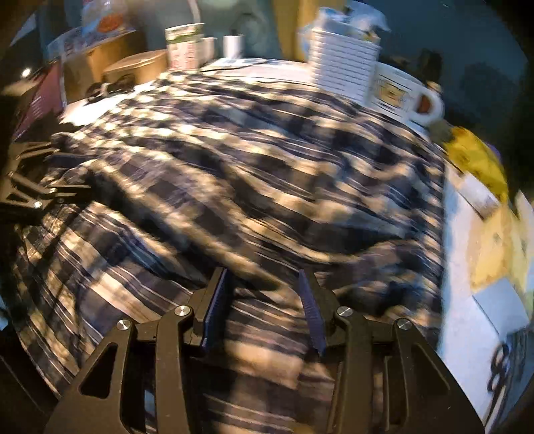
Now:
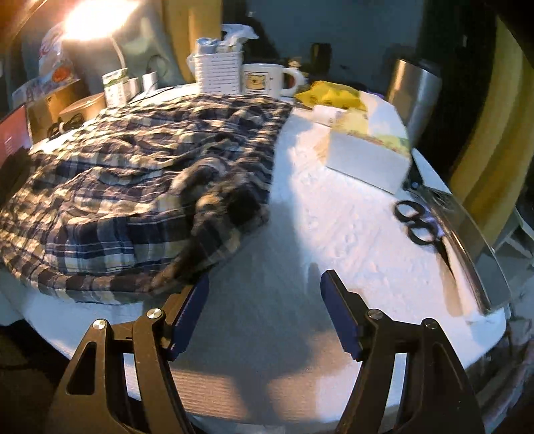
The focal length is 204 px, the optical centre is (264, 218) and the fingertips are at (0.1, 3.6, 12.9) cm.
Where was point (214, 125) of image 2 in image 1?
[359, 169]
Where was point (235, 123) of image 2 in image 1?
[401, 191]
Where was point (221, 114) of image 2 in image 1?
[369, 150]
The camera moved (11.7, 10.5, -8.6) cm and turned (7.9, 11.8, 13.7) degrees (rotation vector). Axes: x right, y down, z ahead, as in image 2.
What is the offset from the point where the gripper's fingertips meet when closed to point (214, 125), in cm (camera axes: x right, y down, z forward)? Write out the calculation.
Same point in image 1: (359, 169)
Lens distortion: too large to triangulate
Depth ≈ 26.7 cm
Right of the camera ≈ -7.4 cm
Down from the camera ≈ -13.5 cm
Offset = (right, down, depth) − fingertips = (-7.4, -13.5, 26.7) − (0.1, 3.6, 12.9) = (-7.5, -17.1, 13.8) cm
Between the fingers? no
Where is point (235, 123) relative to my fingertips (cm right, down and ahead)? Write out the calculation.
Same point in image 1: (401, 191)
Lens distortion: too large to triangulate
Depth ≈ 25.2 cm
Right of the camera ≈ -4.0 cm
Down from the camera ≈ -12.9 cm
Offset = (right, down, depth) − fingertips = (-4.0, -12.9, 25.2) − (0.1, 3.6, 12.9) = (-4.1, -16.5, 12.3) cm
Between the fingers? no
